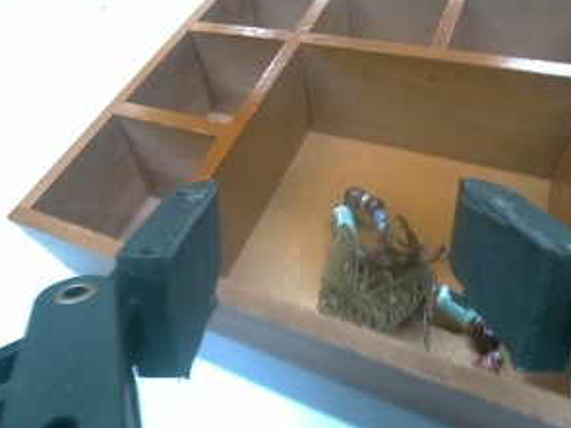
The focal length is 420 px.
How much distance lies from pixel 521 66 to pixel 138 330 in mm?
164

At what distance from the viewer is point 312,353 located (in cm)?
13.1

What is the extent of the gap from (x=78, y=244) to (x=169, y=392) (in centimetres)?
6.6

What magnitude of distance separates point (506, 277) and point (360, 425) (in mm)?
92

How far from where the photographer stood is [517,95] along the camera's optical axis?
0.165m

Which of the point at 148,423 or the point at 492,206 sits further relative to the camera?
the point at 148,423

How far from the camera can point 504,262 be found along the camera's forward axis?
80 mm

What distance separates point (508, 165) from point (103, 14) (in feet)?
1.105

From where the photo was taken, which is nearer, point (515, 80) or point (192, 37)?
point (515, 80)

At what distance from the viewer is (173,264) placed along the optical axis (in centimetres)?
7.1

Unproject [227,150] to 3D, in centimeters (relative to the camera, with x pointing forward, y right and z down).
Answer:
(16.1, -2.2, -2.4)

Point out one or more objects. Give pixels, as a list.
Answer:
- beaded string (376, 287)

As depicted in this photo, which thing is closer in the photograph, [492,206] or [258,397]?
[492,206]

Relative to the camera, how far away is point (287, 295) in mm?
174

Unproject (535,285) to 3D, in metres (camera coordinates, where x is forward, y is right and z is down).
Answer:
(0.071, 0.044, 0.013)

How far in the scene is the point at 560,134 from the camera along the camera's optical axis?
16.9 cm

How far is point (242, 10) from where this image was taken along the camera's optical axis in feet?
0.810

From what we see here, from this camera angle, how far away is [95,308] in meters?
0.063
